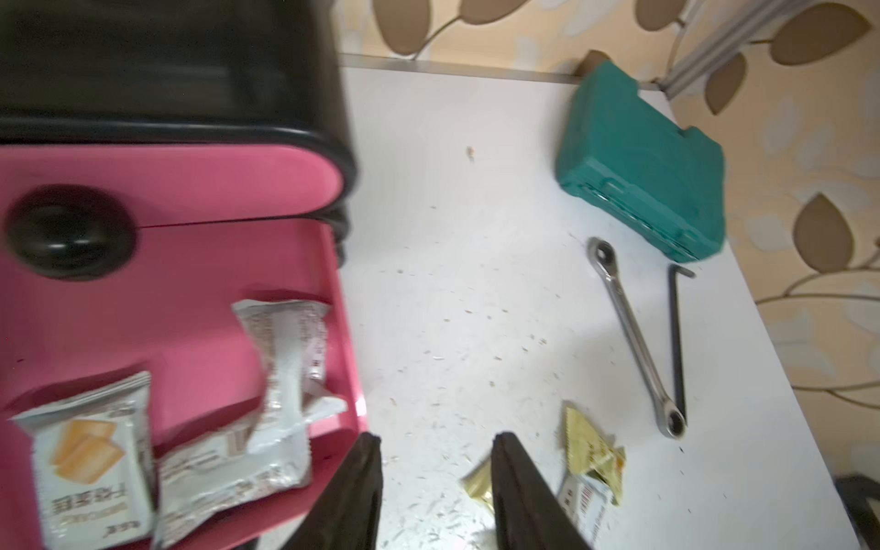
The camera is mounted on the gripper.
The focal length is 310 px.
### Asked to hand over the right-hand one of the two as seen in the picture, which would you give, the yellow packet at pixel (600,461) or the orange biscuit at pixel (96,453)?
the yellow packet

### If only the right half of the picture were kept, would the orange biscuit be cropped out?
yes

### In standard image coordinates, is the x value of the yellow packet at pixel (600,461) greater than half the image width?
yes

